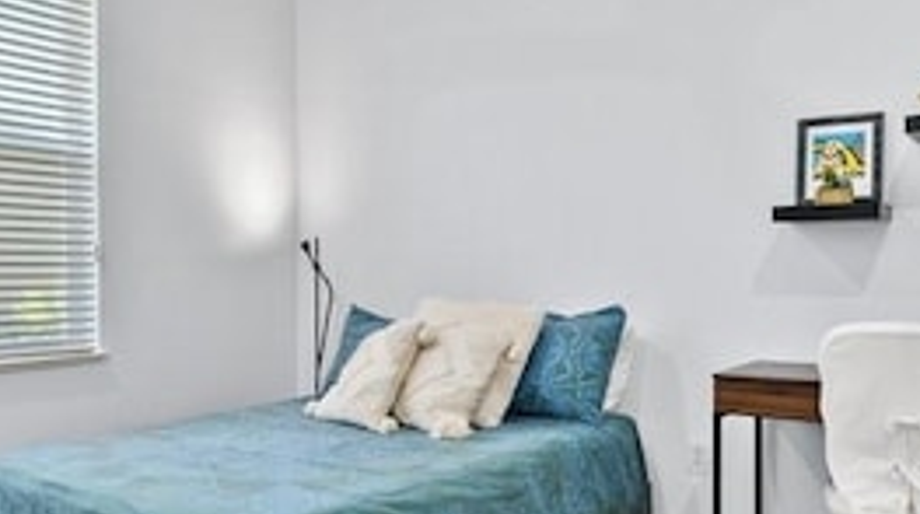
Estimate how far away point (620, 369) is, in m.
3.455
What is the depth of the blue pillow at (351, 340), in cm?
391.8
